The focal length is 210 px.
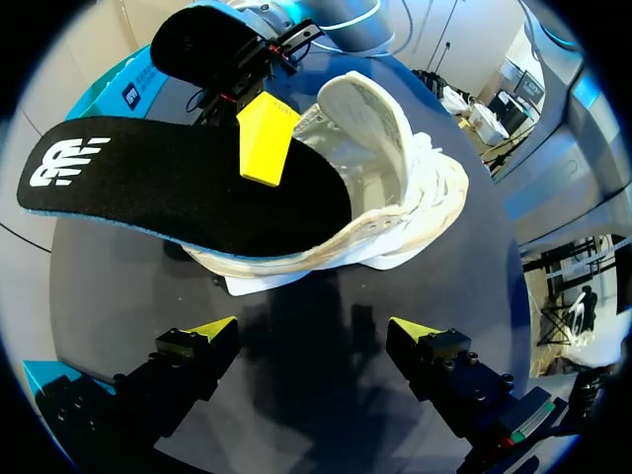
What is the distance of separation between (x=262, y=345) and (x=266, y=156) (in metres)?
0.169

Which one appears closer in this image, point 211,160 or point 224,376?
point 211,160

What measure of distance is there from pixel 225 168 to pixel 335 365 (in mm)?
190

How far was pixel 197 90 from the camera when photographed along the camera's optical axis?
0.300 metres

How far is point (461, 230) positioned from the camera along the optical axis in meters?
0.227

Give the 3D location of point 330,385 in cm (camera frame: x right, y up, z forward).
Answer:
(1.6, -14.2, 17.1)

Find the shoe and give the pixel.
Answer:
(395, 207)

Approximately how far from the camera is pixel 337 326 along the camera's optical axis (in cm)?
19.0

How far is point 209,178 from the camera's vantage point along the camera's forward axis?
0.081m

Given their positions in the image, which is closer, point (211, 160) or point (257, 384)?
point (211, 160)

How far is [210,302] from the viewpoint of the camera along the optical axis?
0.189 metres

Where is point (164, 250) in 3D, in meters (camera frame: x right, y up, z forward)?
(-0.178, -0.010, 0.202)

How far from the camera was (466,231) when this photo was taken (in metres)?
0.228

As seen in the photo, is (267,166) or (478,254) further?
(478,254)

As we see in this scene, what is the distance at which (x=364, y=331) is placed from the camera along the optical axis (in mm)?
189

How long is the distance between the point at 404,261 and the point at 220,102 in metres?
0.218

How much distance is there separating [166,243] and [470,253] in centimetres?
38.2

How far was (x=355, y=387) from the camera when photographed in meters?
0.170
